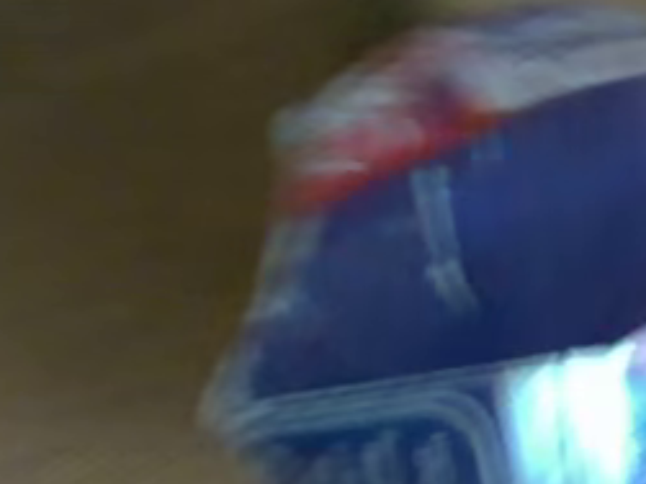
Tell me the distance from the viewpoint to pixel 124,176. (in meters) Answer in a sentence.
The depth is 0.191 m.
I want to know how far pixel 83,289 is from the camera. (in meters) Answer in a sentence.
I'd estimate 0.192 m.
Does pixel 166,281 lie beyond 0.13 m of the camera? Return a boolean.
True
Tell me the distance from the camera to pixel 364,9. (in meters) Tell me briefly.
Around 0.193 m.
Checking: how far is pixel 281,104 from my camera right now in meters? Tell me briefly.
Depth: 0.193 m.
